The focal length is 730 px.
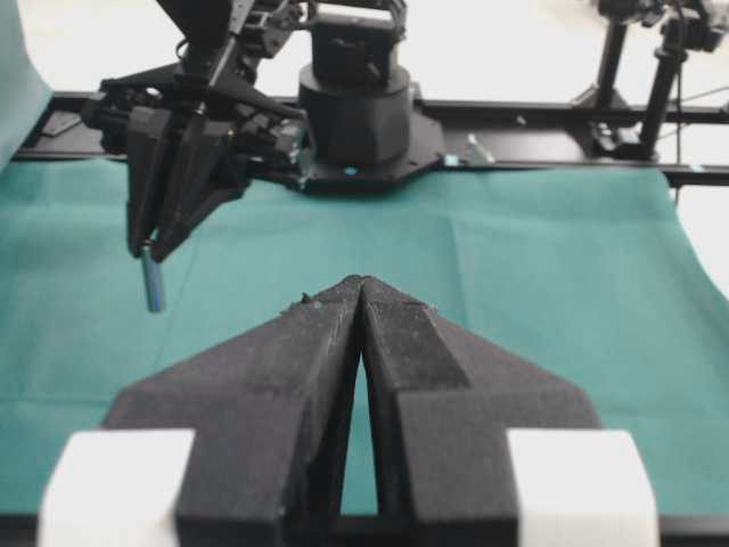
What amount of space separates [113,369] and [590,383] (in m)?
0.32

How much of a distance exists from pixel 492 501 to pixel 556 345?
1.569 feet

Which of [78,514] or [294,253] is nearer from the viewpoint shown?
[78,514]

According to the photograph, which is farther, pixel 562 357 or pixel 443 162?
pixel 443 162

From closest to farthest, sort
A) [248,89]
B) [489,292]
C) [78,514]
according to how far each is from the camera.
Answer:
1. [78,514]
2. [248,89]
3. [489,292]

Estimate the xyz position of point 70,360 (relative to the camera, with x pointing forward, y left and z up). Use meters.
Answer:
(0.491, 0.191, -0.062)

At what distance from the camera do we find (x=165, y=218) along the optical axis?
1.194 ft

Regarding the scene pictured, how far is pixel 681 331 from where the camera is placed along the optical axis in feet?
1.72

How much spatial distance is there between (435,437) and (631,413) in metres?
0.45

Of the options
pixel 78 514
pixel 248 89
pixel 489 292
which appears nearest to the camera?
pixel 78 514

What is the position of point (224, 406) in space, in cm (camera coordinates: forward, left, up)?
(5.8, 1.0, -1.1)

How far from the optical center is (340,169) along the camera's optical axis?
2.223 ft

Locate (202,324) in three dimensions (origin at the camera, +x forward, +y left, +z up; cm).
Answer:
(52.5, 10.8, -4.0)

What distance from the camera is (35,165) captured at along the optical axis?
2.309ft

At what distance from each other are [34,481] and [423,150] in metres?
0.46

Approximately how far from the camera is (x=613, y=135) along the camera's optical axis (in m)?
0.79

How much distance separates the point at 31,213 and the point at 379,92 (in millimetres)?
327

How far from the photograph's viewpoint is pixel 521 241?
0.61 meters

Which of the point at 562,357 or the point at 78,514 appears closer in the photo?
the point at 78,514

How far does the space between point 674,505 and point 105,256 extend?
450mm

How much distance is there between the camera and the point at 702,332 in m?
0.52

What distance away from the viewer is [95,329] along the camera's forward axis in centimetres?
51.8

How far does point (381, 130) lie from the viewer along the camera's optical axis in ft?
2.18
